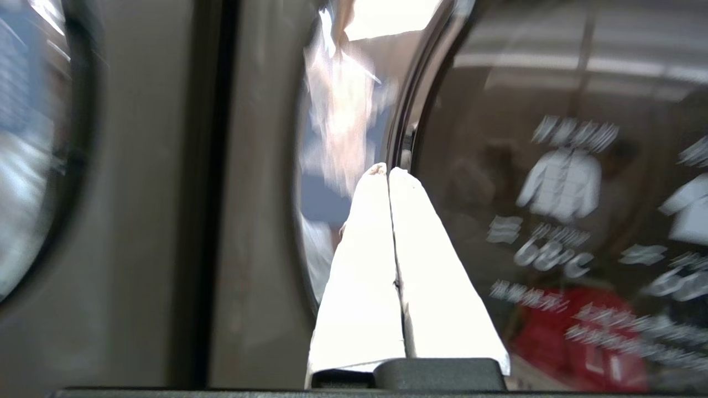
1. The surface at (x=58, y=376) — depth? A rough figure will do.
Roughly 328 millimeters.
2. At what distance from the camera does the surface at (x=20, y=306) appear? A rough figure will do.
Roughly 317 millimeters.
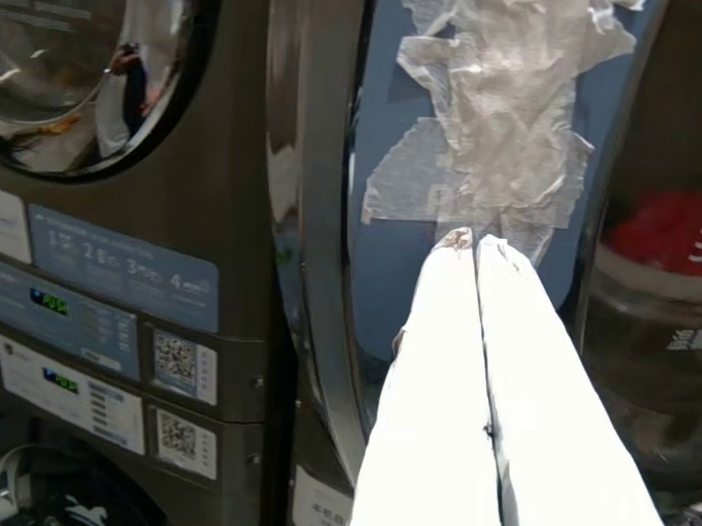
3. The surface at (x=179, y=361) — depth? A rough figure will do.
Roughly 805 millimeters.
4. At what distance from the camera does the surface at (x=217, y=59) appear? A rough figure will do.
Roughly 621 millimeters.
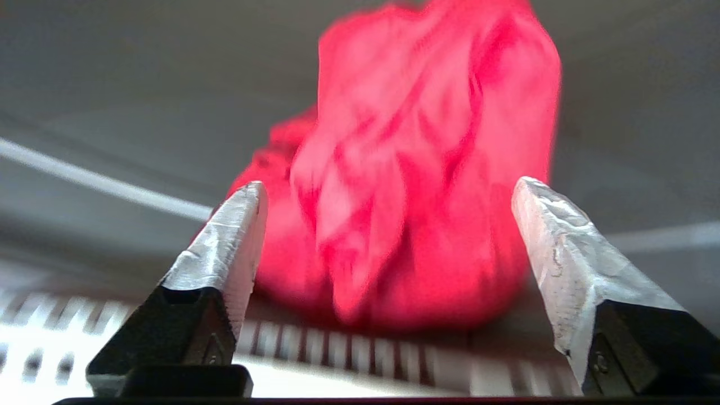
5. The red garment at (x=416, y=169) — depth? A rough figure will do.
Roughly 151 millimeters.
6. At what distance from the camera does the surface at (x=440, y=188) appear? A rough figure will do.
Roughly 155 millimeters.
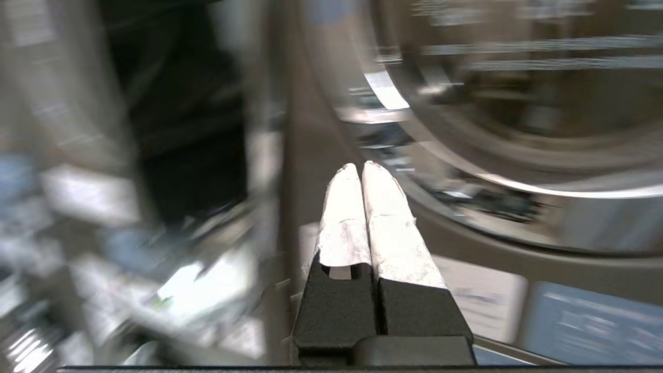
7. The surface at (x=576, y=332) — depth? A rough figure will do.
Roughly 352 millimeters.
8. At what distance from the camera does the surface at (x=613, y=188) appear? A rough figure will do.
Roughly 293 millimeters.
